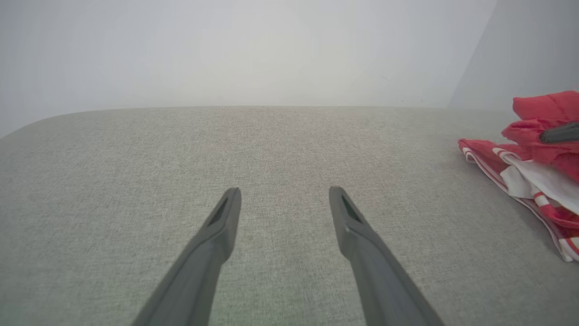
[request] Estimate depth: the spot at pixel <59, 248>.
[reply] The camera sees the spot at pixel <59, 248> at a depth of 16 cm.
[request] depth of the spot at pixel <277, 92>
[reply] From where the picture was taken, the spot at pixel <277, 92> is about 56 cm away.
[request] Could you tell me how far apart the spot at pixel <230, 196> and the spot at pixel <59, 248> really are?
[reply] The estimated distance from the spot at pixel <59, 248> to the spot at pixel <230, 196> is 17 cm.
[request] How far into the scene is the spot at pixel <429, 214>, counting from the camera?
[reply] The camera sees the spot at pixel <429, 214> at a depth of 20 cm.
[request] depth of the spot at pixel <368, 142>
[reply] Looking through the camera, the spot at pixel <368, 142> is about 29 cm away.
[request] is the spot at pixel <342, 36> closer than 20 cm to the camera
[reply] no
